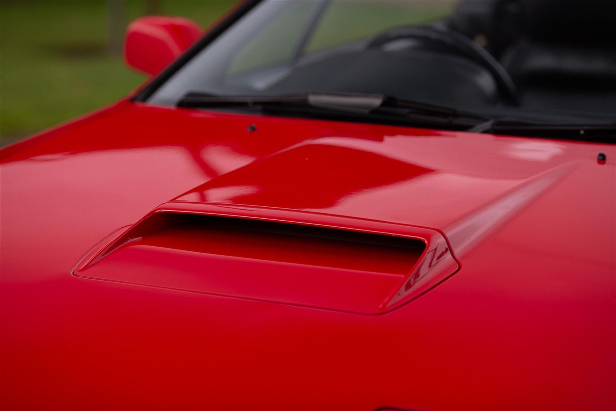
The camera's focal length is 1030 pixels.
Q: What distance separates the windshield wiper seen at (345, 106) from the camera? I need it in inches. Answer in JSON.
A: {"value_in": 66.7}
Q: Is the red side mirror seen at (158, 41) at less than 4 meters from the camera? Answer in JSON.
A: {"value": true}
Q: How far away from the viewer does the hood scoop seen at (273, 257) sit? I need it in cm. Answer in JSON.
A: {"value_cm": 130.2}
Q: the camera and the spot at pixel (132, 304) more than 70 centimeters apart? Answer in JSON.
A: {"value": true}
